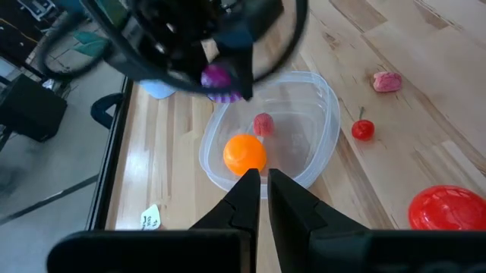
1. With the origin at the orange ball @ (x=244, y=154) and x increasing to the left in the image, is the red fruit @ (x=363, y=126)'s x coordinate negative or positive?
negative
2. Seen from the wrist camera, if the arm fetches the red fruit @ (x=363, y=126) and brings it back to the gripper's starting point, is the trip out a move to the left?
no
